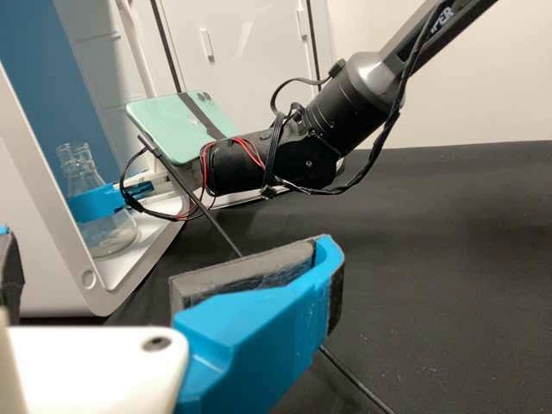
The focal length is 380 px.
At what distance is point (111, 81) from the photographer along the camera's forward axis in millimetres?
534

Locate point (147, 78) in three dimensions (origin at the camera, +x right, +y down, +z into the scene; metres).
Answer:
(-0.174, -0.179, 0.534)

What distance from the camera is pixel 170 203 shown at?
0.602 m

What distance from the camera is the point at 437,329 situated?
1.060 feet

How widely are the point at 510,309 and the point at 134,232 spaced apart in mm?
441

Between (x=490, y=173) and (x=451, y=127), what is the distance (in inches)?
6.28

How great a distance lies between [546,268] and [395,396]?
0.675 feet

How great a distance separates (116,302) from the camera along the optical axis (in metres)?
0.424

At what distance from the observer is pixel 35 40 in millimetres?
466

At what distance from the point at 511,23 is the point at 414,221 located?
375 millimetres

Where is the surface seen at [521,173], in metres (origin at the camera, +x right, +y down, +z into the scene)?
(0.343, -0.048, 0.543)

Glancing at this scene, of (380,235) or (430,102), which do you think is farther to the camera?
(430,102)

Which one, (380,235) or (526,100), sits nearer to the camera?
(380,235)

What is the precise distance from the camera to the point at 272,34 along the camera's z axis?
564 mm

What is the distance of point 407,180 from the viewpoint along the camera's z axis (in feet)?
1.946

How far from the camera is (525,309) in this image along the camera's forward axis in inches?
12.87

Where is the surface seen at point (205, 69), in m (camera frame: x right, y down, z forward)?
(-0.098, -0.199, 0.555)

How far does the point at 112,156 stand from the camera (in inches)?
22.72

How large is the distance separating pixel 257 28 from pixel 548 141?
0.493 metres

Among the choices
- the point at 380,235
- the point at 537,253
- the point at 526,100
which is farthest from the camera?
the point at 526,100

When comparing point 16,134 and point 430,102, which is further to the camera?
point 430,102

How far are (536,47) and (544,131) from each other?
134 millimetres

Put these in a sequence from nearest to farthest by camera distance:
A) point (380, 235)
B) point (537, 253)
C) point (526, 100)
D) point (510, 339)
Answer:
point (510, 339)
point (537, 253)
point (380, 235)
point (526, 100)
